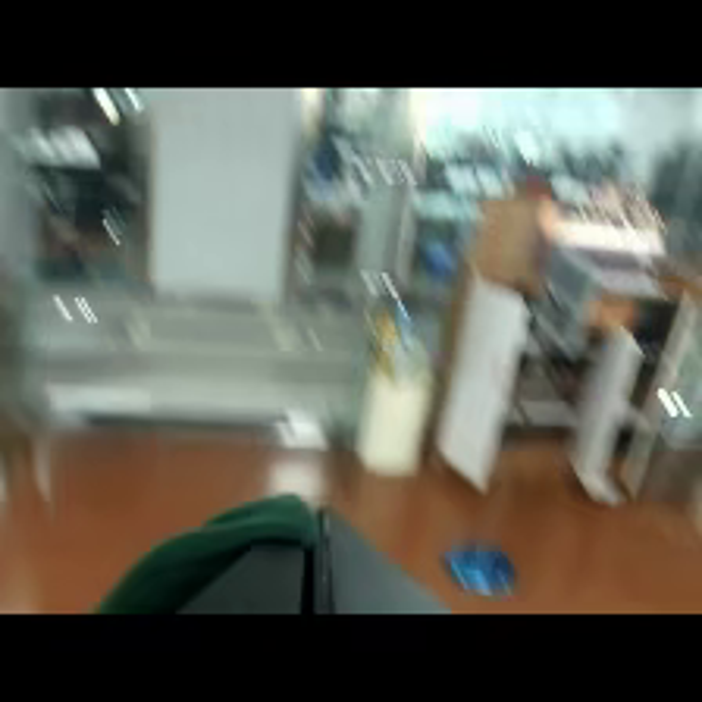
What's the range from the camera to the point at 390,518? The point at 390,518 sits about 1.370m away.
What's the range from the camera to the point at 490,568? The point at 490,568 sits about 1.246m away.
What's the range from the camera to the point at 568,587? The point at 568,587 sits about 1.222m away.
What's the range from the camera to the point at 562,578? The point at 562,578 sits about 1.246m away.
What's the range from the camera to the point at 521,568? The point at 521,568 sits about 1.256m away.
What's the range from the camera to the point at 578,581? The point at 578,581 sits about 1.244m away.
